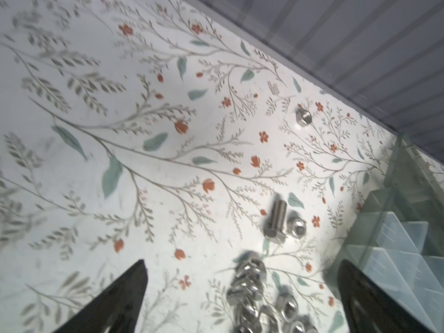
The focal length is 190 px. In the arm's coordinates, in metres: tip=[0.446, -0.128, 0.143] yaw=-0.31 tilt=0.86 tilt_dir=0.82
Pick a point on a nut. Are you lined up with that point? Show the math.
Nut: at (295, 227)
Spot straight below the gripper: (185, 247)
Offset right in the picture ≈ 0.141 m
Offset up in the picture ≈ 0.017 m
Picture right, in the arm's axes = (cos(yaw), sin(yaw)) = (cos(-0.31), sin(-0.31)) = (0.952, -0.305)
Picture up, in the arm's axes = (-sin(yaw), cos(yaw)) = (0.305, 0.952)
Move = offset right × picture right + offset up × picture up = 0.141 × (0.952, -0.305) + 0.017 × (0.305, 0.952) = (0.139, -0.027) m
New position = tip + move = (0.446, -0.128) + (0.139, -0.027) = (0.585, -0.155) m
Length of the move = √(0.139² + (-0.027)²) = 0.142 m
Lined up (within 0.02 m)? 0.142 ≥ 0.02, so no
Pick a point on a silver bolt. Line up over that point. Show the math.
Silver bolt: at (276, 224)
Spot straight below the gripper: (185, 247)
Offset right in the picture ≈ 0.107 m
Offset up in the picture ≈ 0.021 m
Picture right, in the arm's axes = (cos(yaw), sin(yaw)) = (cos(-0.31), sin(-0.31)) = (0.952, -0.305)
Picture up, in the arm's axes = (-sin(yaw), cos(yaw)) = (0.305, 0.952)
Move = offset right × picture right + offset up × picture up = 0.107 × (0.952, -0.305) + 0.021 × (0.305, 0.952) = (0.108, -0.013) m
New position = tip + move = (0.446, -0.128) + (0.108, -0.013) = (0.554, -0.141) m
Length of the move = √(0.108² + (-0.013)²) = 0.109 m
Lined up before moving (within 0.02 m)? 0.109 ≥ 0.02, so no
